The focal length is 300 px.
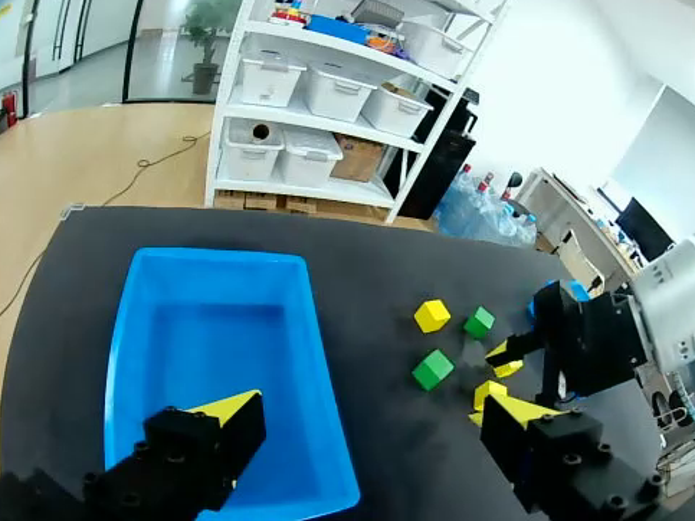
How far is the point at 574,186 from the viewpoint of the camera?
267.1 centimetres

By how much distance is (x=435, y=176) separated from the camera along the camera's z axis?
183.3 cm

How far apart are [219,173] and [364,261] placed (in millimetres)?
1310

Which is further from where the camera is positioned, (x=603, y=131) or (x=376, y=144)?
(x=603, y=131)

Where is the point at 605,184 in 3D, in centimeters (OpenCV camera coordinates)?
(315.7, -104.2, 267.9)

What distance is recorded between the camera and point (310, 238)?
434mm

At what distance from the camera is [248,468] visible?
19.8 cm

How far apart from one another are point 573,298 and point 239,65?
1550 mm

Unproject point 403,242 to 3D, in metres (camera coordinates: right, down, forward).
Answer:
(0.095, -0.031, 0.508)

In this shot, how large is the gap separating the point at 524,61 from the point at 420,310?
2448 millimetres

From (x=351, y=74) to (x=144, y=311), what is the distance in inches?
61.41

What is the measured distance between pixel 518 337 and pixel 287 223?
0.350 metres

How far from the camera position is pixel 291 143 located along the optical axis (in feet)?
4.680

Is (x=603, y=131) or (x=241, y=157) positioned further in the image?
(x=603, y=131)

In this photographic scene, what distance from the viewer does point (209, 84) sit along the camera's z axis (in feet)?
7.309

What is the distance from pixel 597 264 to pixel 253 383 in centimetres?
314.6

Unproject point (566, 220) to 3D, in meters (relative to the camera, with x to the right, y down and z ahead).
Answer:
(2.178, -0.450, 2.459)

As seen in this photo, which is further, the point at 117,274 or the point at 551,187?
the point at 551,187

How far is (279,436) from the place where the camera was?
0.748ft

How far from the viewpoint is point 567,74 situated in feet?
5.701

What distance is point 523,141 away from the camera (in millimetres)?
2227

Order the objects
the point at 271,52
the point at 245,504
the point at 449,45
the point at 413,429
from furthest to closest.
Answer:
the point at 271,52, the point at 449,45, the point at 413,429, the point at 245,504

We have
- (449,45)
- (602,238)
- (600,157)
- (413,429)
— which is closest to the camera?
(413,429)
